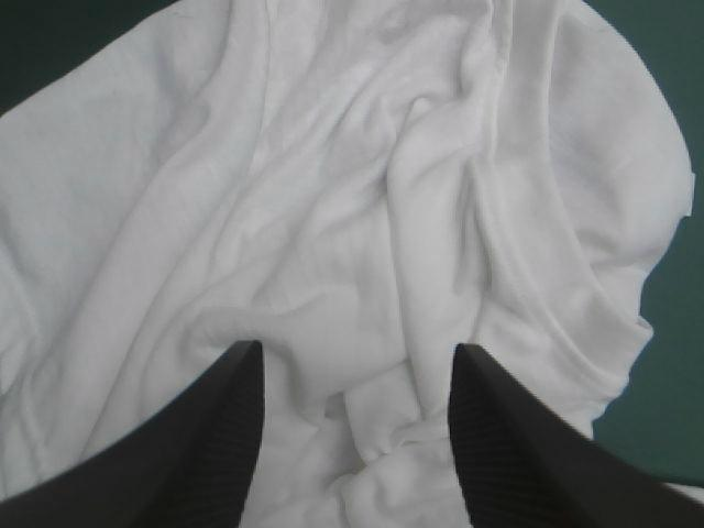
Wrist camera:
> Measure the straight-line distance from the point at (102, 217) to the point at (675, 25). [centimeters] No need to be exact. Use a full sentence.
A string stretched from the point at (102, 217) to the point at (675, 25) would measure 23 cm.
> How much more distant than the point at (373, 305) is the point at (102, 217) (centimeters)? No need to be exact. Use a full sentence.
From the camera, the point at (102, 217) is more distant than the point at (373, 305) by 3 cm.
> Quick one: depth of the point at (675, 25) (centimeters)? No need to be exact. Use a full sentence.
The point at (675, 25) appears at a camera distance of 20 cm.
